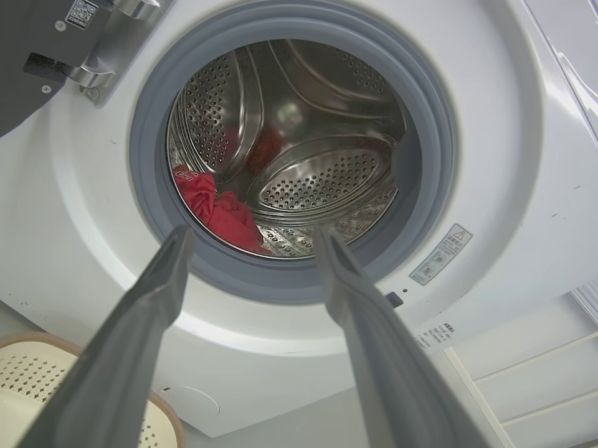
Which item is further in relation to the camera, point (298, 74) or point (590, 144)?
point (298, 74)

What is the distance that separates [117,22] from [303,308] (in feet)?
1.25

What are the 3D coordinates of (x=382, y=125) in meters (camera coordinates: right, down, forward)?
(0.175, -0.209, 0.666)

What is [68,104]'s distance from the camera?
0.927ft

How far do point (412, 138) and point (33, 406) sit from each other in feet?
2.02

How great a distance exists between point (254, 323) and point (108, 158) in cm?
28.8

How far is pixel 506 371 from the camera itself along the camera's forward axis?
5.547 ft

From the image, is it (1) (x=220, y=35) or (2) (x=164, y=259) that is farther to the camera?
(1) (x=220, y=35)

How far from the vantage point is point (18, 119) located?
0.742ft

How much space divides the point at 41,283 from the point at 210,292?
244 millimetres

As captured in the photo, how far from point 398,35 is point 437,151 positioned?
11.2cm

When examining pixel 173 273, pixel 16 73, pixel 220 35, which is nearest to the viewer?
pixel 173 273

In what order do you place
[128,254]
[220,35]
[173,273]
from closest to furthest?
[173,273], [220,35], [128,254]

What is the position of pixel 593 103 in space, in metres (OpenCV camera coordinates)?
(0.249, -0.102, 0.274)

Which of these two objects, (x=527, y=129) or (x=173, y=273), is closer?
(x=173, y=273)

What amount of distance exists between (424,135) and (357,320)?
0.894 ft

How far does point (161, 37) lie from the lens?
25.9cm

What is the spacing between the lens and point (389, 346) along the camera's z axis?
0.07 metres

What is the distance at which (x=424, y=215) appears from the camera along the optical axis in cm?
34.4

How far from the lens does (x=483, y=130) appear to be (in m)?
0.30

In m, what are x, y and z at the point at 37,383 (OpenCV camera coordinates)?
(-0.366, 0.228, 0.380)

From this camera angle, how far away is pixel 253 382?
1.547ft

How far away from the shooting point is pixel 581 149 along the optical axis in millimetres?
291
